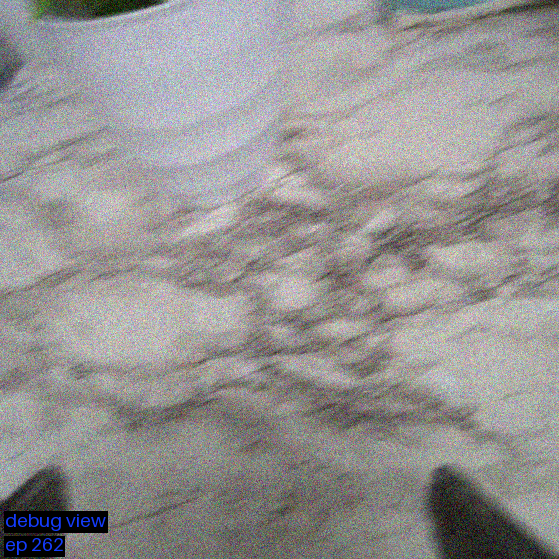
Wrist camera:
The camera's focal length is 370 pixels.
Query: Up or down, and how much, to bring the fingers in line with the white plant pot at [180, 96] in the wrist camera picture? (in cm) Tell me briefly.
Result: Target offset 7.9 cm up.
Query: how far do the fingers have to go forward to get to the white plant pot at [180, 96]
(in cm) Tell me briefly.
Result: Approximately 12.2 cm.
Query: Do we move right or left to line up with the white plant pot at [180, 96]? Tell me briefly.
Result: Hmm, left.
